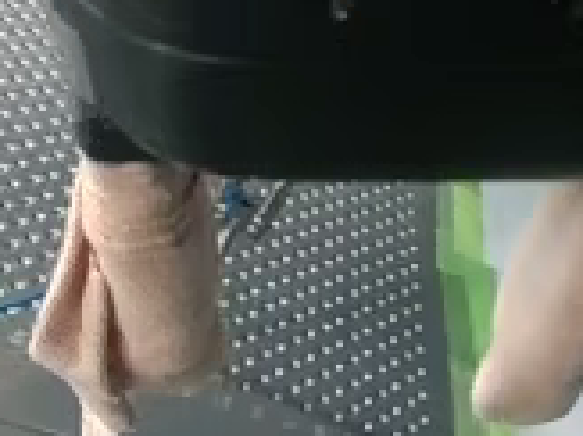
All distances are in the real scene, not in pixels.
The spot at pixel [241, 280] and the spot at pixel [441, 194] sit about 23 centimeters from each other.
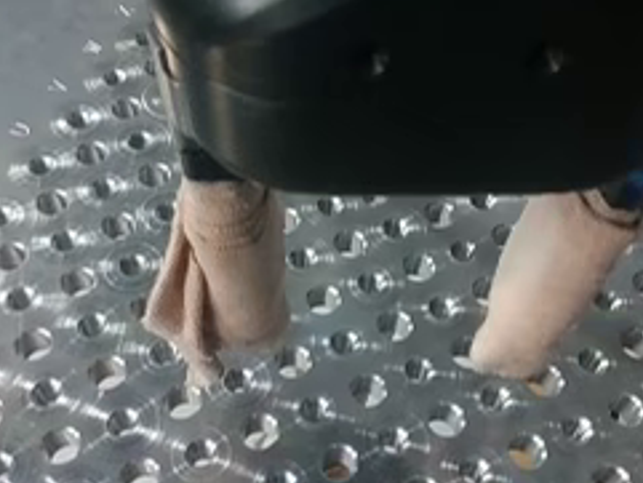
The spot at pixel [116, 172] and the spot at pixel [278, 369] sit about 8 centimeters from each other.
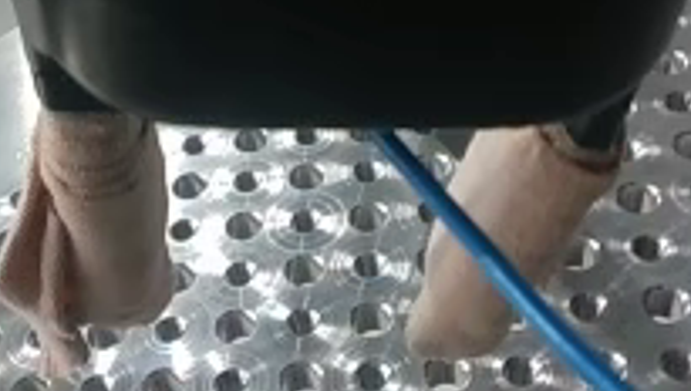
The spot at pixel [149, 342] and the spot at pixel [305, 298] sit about 3 centimeters from each other.
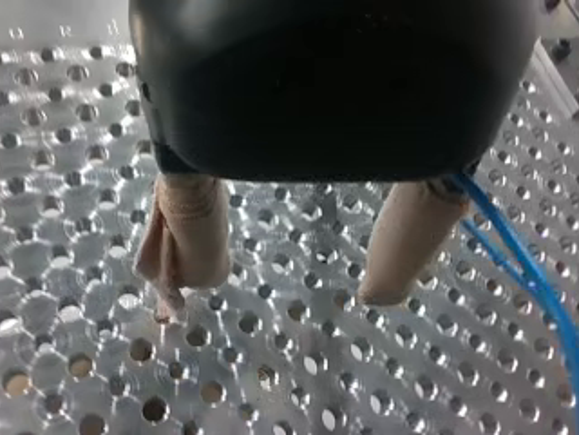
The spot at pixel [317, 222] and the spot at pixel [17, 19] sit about 16 centimeters from each other.
